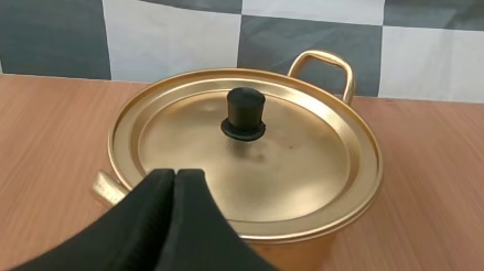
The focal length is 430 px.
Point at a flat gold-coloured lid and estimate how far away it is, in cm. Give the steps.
Pixel: (304, 162)
Opposite edges: (95, 183), (374, 134)
Span in the image = sqrt((374 - 95)^2 + (183 - 134)^2) = 283 px
Physical span ≈ 17.8 cm
Depth = focal length * physical span / span in the image = 430 * 17.8 / 283 = 27.0 cm
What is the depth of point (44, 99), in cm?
41.9
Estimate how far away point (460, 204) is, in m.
0.332
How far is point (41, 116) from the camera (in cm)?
39.5
